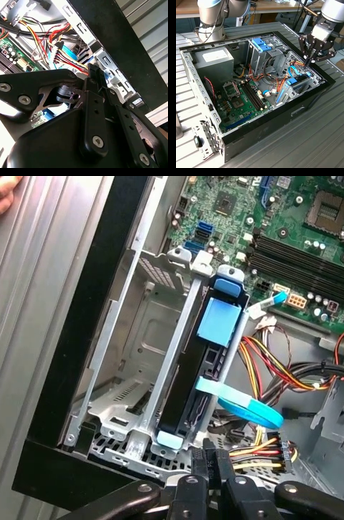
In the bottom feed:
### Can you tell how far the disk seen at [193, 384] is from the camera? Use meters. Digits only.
0.185

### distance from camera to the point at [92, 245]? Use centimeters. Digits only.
16.6

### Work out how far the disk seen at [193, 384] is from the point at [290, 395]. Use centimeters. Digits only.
19.1

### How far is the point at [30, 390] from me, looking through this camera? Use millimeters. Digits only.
362

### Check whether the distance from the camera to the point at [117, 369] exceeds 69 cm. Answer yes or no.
no

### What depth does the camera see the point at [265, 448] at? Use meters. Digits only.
0.163

